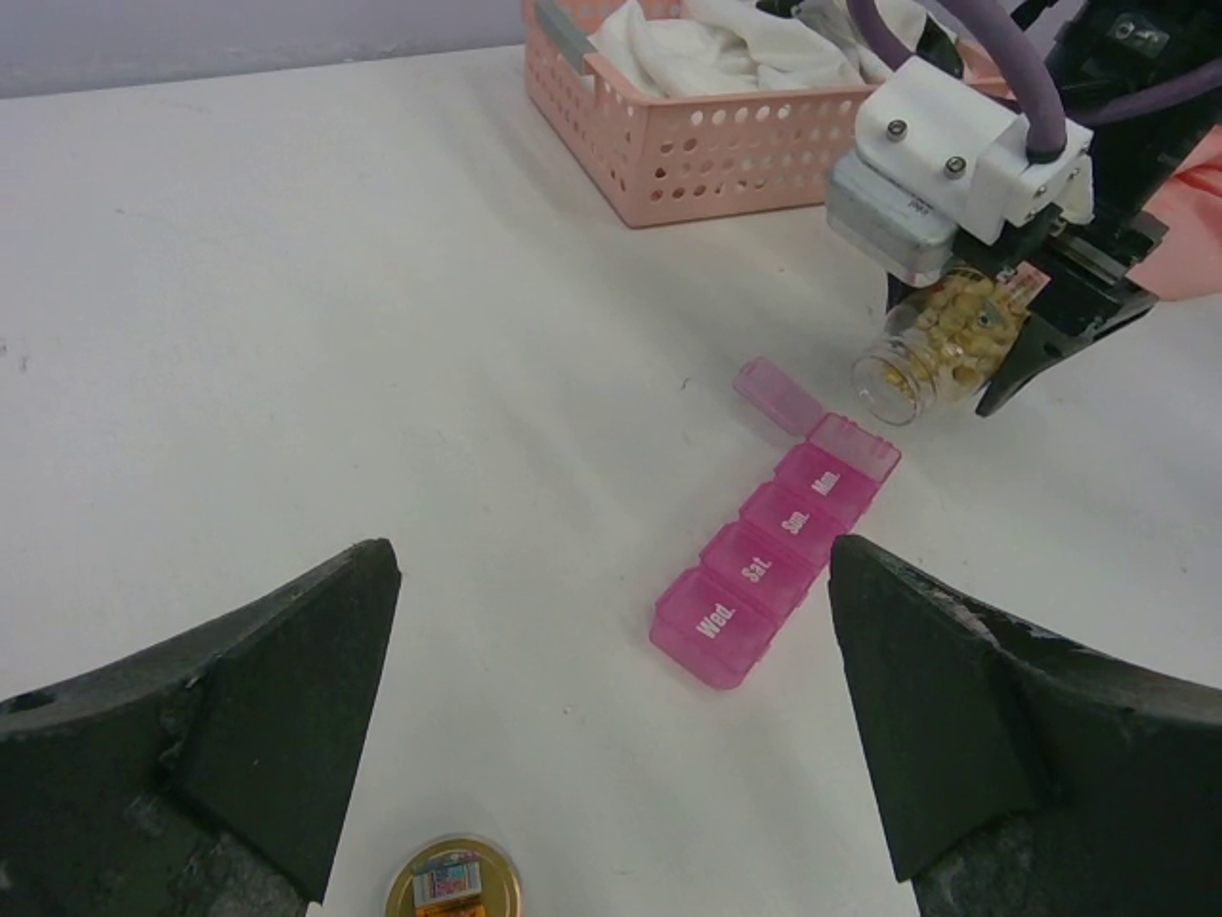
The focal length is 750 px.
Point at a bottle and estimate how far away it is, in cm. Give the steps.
Location: (948, 335)
Edge pixels: (900, 304), (996, 370)
Apparent size = sqrt((996 - 900)**2 + (370 - 304)**2) = 116 px
Physical size ~ 4.8 cm
Distance = focal length * physical size / apparent size = 750 * 4.8 / 116 = 31.0 cm
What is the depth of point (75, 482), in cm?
28.8
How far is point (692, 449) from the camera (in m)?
0.342
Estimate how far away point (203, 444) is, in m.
0.308
